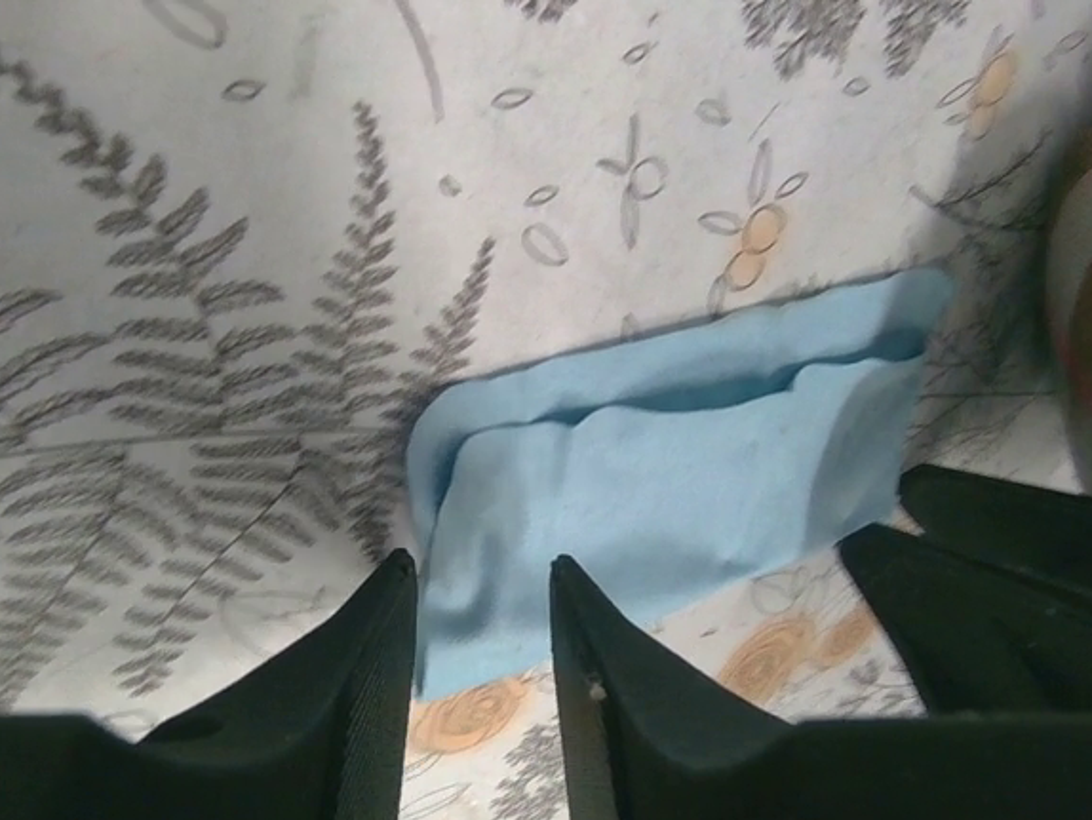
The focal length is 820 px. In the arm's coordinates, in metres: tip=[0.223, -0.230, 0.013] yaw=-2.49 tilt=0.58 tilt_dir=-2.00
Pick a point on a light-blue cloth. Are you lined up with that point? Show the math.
Light-blue cloth: pixel (680, 455)
Where the gripper would land: (468, 548)
Gap right in the picture ~ 0.050 m
Gap up in the picture ~ 0.005 m
Picture right, in the arm's axes = (cos(yaw), sin(yaw)) = (cos(-2.49), sin(-2.49)) = (-0.795, -0.606)
Picture up, in the arm's axes = (-sin(yaw), cos(yaw)) = (0.606, -0.795)
Move = gap right * picture right + gap up * picture up = 0.050 * (-0.795, -0.606) + 0.005 * (0.606, -0.795) = (-0.037, -0.034) m
New position = tip + move = (0.223, -0.230) + (-0.037, -0.034) = (0.186, -0.264) m
Distance to move = sqrt((-0.037)**2 + (-0.034)**2) = 0.050 m
Lined up (within 0.02 m)? 0.050 >= 0.02, so no
